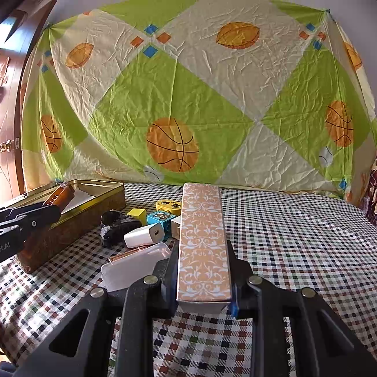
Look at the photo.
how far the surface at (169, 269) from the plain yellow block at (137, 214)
Estimated: 22.2 cm.

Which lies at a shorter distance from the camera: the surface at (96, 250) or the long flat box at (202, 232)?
The long flat box at (202, 232), it seems.

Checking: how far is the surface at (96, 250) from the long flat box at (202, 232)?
Around 20.9 cm, point to point.

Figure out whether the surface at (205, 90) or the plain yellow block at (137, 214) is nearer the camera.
The plain yellow block at (137, 214) is closer.

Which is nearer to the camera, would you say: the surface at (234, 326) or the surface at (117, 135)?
The surface at (234, 326) is closer.

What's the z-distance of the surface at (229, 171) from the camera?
50.1 cm.

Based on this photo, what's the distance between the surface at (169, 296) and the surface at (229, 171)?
They're about 46.2 cm apart.

